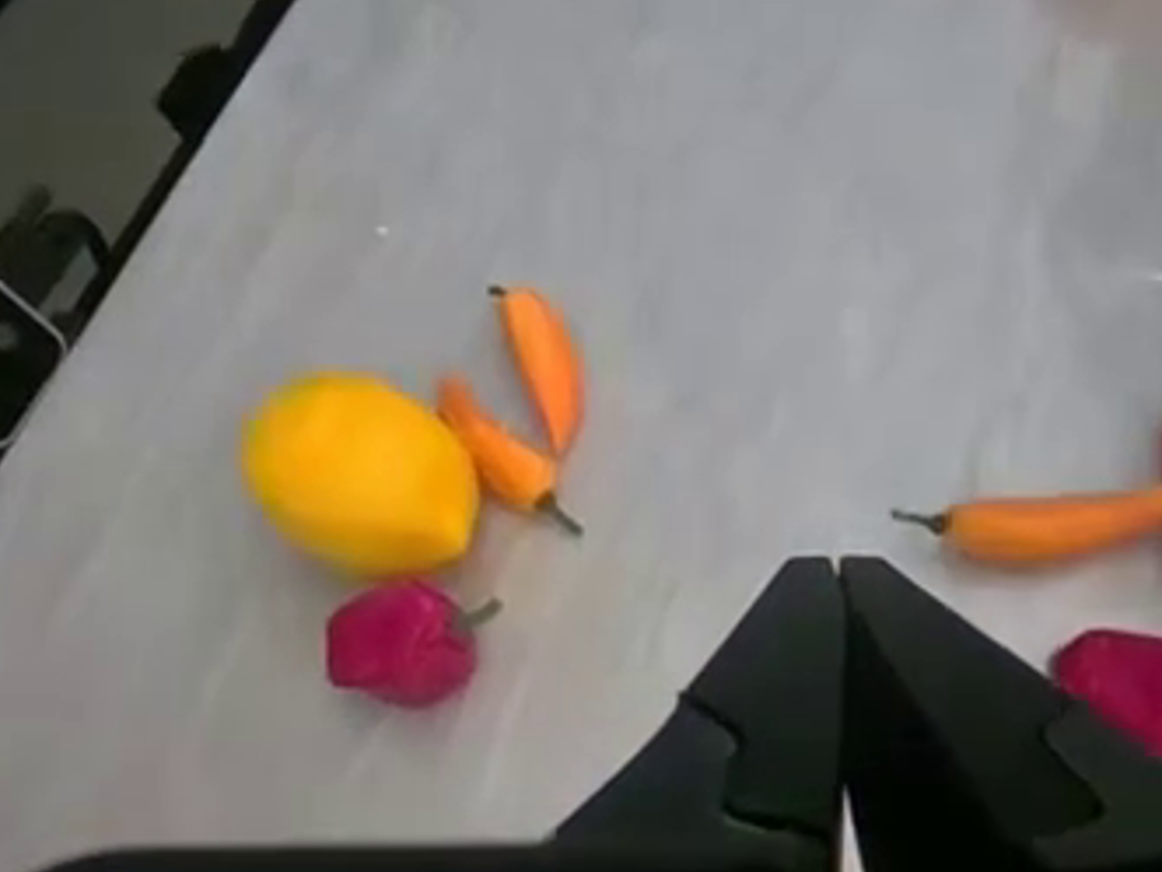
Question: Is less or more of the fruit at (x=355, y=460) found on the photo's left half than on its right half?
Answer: More.

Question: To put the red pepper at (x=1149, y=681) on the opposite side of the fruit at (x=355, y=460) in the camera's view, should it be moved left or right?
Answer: Left.

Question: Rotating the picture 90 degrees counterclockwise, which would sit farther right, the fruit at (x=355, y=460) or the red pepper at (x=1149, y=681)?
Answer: The red pepper.

